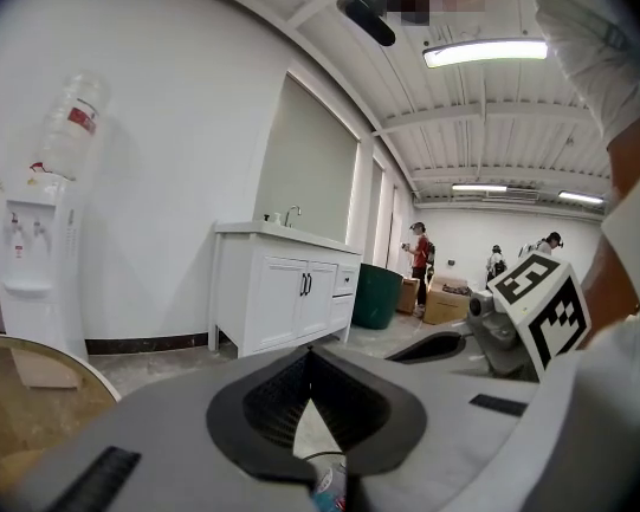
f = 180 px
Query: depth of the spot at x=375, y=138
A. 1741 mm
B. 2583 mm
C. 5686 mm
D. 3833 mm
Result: B.
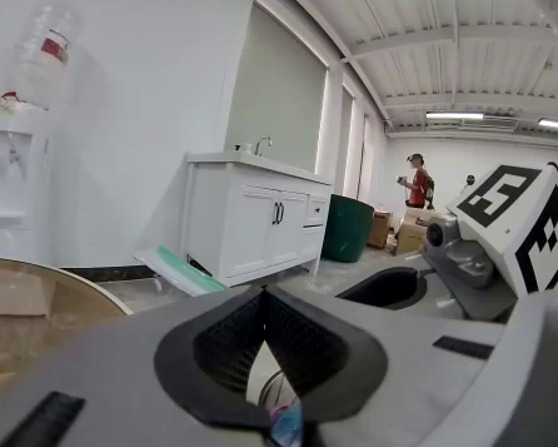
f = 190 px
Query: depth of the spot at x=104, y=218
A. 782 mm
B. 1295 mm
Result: A.
